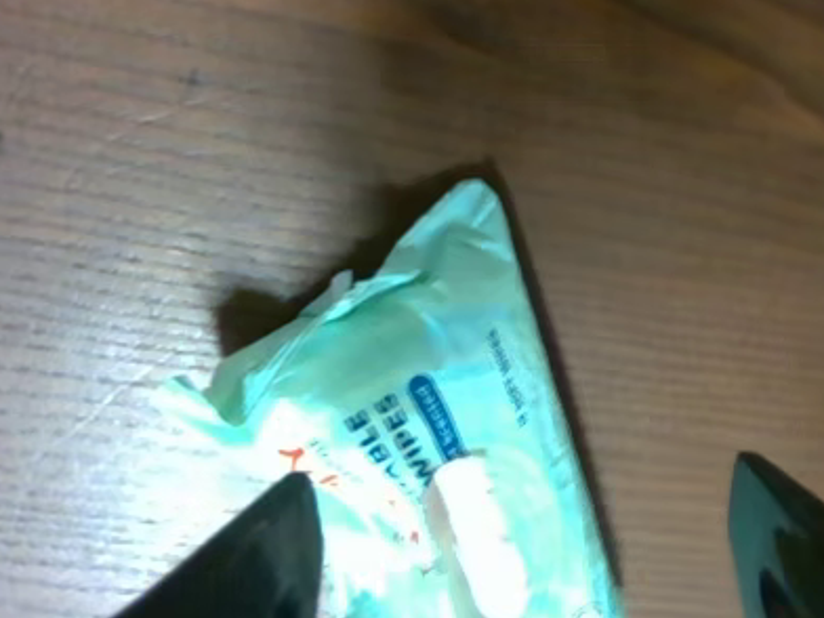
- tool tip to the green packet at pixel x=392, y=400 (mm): 39
